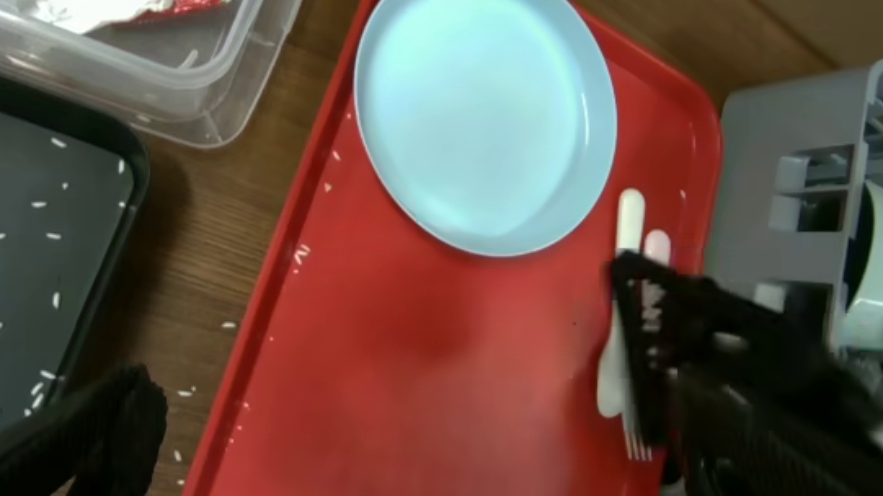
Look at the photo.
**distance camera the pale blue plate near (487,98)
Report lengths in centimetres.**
34.2cm

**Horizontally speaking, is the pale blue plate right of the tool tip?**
Yes

